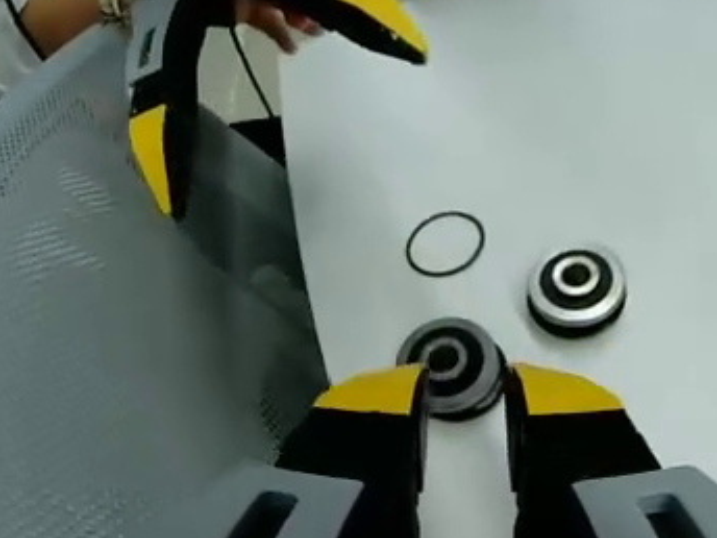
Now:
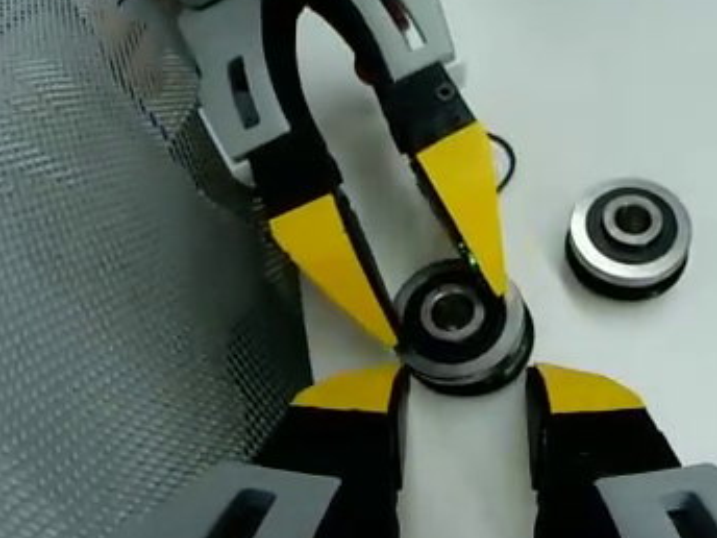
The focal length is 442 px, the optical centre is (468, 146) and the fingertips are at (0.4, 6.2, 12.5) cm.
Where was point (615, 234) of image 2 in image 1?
[563, 288]
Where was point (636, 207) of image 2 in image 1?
[579, 265]
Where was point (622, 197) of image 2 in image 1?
[567, 258]
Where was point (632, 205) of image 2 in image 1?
[575, 264]
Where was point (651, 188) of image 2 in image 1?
[590, 248]
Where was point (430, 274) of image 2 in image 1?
[425, 331]
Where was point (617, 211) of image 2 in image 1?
[564, 270]
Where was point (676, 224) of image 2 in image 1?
[611, 275]
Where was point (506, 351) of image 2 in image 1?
[485, 386]
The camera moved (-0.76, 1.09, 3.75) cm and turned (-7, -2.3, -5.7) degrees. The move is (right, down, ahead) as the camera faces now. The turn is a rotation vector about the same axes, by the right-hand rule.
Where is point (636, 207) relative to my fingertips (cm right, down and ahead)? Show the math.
Match in image 1: (579, 265)
Lens distortion: too large to triangulate
Depth ≈ 14.0 cm
Right of the camera ≈ 5.6 cm
Down from the camera ≈ 2.1 cm
Offset = (right, down, depth) - fingertips = (5.6, 2.1, 14.0) - (0.4, 6.2, 12.5) = (5.2, -4.1, 1.5) cm
If I closed now, would that point be between the fingertips? no
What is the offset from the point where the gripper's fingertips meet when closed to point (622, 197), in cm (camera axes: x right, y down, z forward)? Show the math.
Match in image 1: (567, 258)
Lens distortion: too large to triangulate
Depth ≈ 14.5 cm
Right of the camera ≈ 5.3 cm
Down from the camera ≈ 1.7 cm
Offset = (right, down, depth) - fingertips = (5.3, 1.7, 14.5) - (0.4, 6.2, 12.5) = (4.9, -4.5, 2.0) cm
If I closed now, would that point be between the fingertips? no
